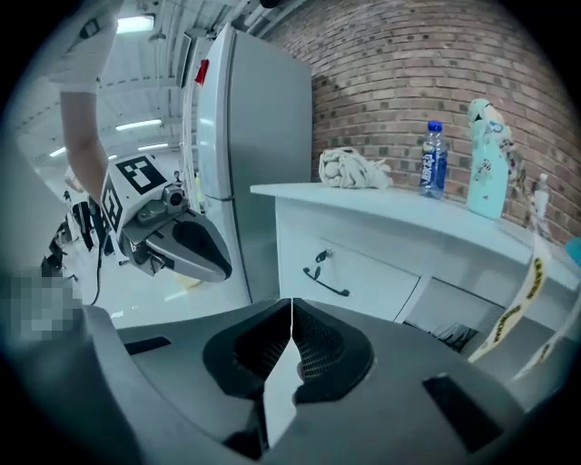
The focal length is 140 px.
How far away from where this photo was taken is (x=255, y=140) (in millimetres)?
498

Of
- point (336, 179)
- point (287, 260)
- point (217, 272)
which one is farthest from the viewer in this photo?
point (287, 260)

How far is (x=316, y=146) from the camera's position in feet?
2.532

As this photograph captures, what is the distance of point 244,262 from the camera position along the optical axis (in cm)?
64.0

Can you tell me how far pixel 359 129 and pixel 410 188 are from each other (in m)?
0.378

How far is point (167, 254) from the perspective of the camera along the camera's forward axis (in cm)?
12.2

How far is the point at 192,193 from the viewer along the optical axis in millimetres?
823

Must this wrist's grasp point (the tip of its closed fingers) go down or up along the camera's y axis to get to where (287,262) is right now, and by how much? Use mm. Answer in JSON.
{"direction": "down", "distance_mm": 30}

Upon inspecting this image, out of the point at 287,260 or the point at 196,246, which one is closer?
the point at 196,246

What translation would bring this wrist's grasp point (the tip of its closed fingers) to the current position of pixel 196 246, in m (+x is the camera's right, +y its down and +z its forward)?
(-0.131, -0.032, 0.074)

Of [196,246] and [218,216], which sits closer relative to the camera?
[196,246]

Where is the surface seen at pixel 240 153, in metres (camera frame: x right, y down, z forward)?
(-0.194, -0.305, 0.477)

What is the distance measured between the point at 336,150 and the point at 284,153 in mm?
466

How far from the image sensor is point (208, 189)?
0.612m

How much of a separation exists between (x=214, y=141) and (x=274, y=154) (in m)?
0.268

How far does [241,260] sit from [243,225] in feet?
0.559

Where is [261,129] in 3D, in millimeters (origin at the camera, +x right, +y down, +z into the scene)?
(-120, -436, 498)

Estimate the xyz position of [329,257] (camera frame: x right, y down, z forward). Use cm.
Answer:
(7.3, 4.7, 25.2)

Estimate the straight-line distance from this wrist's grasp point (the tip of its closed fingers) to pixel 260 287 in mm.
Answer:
729

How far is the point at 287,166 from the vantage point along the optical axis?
65.2 cm

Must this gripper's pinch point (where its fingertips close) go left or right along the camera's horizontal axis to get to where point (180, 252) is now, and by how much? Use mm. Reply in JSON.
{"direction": "left", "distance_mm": 118}

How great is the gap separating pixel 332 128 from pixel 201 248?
85.8cm

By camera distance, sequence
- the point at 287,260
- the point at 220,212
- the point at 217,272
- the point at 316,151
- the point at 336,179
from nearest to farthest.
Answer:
the point at 217,272 < the point at 336,179 < the point at 287,260 < the point at 220,212 < the point at 316,151

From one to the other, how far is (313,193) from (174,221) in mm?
192

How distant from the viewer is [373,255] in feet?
0.601

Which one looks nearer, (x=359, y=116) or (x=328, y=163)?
(x=328, y=163)

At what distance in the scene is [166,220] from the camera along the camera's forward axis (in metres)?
0.141
